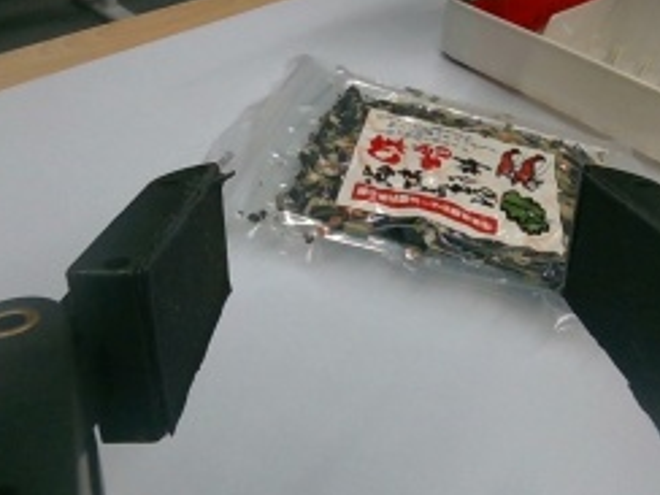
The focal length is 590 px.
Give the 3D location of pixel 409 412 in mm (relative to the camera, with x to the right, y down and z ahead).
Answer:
(33, 67, 240)

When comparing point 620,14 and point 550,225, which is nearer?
point 550,225

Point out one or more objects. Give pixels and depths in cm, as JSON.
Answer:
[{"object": "spice packet", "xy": [426, 179], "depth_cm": 32.4}]

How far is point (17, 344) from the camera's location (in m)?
0.07

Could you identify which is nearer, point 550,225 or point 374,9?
point 550,225

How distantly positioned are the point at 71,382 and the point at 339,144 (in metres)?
0.29

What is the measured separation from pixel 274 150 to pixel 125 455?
0.591 ft

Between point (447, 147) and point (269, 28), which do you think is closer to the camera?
point (447, 147)

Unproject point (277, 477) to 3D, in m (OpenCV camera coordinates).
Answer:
(-0.019, 0.083, 0.216)

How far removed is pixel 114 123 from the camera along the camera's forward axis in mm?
353

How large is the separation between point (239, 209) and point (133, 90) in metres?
0.14

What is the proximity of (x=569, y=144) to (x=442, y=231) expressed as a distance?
14.5 cm

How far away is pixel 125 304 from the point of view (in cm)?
7.4

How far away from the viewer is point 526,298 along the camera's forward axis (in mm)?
291

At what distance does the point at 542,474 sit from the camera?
22.7 centimetres

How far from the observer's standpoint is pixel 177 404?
0.278ft

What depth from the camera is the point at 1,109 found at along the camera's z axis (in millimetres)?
350

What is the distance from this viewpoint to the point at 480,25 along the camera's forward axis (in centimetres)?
42.0
